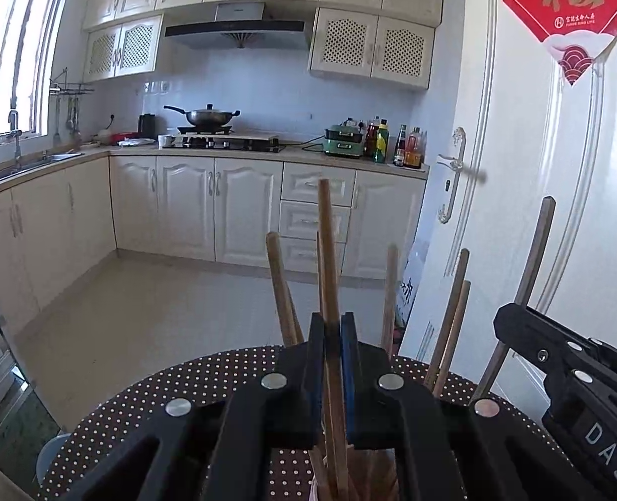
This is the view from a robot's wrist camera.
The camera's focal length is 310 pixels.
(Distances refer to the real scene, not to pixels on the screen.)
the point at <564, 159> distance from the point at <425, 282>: 52.5 cm
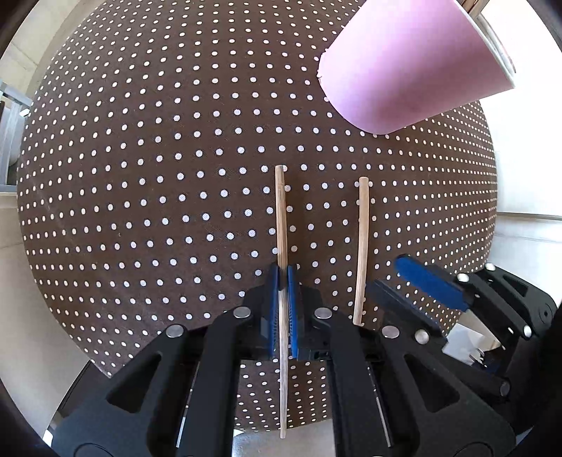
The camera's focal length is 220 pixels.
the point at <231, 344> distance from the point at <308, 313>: 3.7 cm
